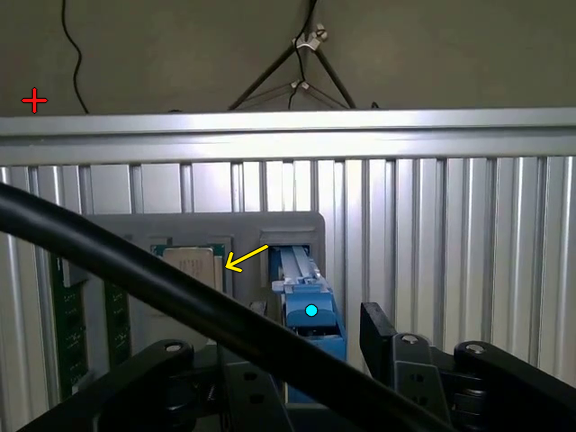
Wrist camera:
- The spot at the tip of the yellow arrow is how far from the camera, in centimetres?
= 26.2
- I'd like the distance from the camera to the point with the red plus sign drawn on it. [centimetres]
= 105.3
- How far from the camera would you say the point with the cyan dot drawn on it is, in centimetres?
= 11.3
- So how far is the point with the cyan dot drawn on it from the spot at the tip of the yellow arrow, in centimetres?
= 15.7
